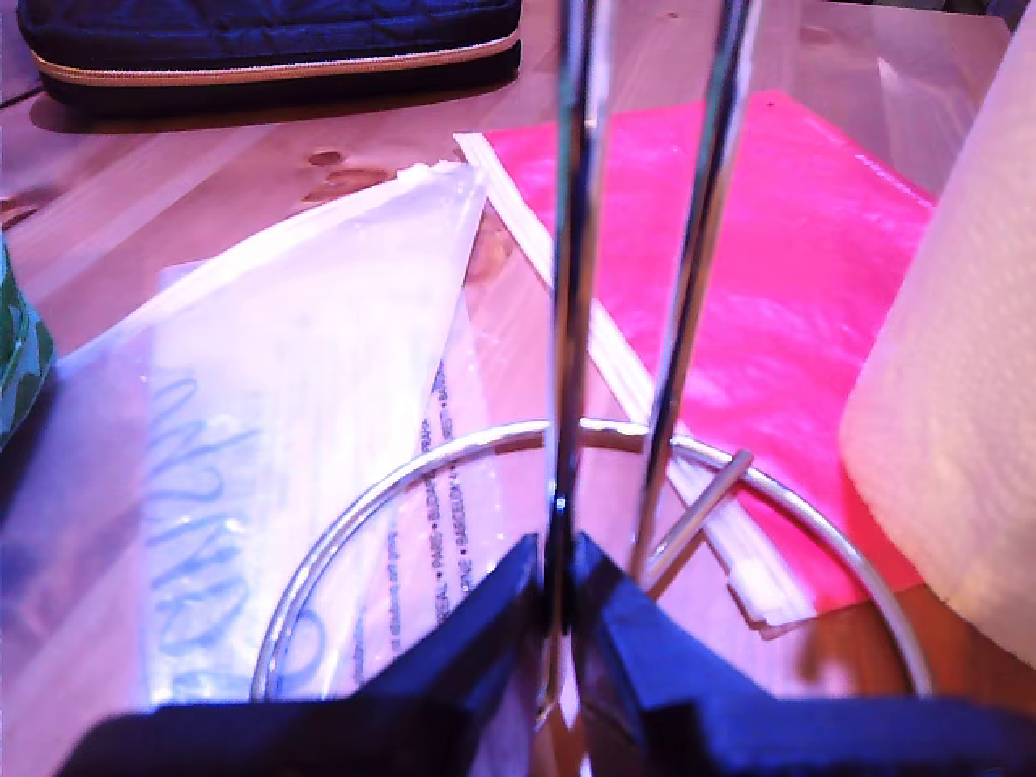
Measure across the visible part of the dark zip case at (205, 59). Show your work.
True size ≈ 23.0 cm
Edge pixels: (33, 59), (520, 59)
Apparent size = 520 - 33 = 487 px
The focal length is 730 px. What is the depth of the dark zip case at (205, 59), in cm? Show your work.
Depth = focal length · true size / apparent size = 730 · 23.0 / 487 = 34.5 cm
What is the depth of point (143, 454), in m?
0.194
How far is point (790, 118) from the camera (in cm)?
35.8
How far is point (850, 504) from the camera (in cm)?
18.5
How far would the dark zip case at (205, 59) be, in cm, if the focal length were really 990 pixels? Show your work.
Depth = focal length · true size / apparent size = 990 · 23.0 / 487 = 46.8 cm
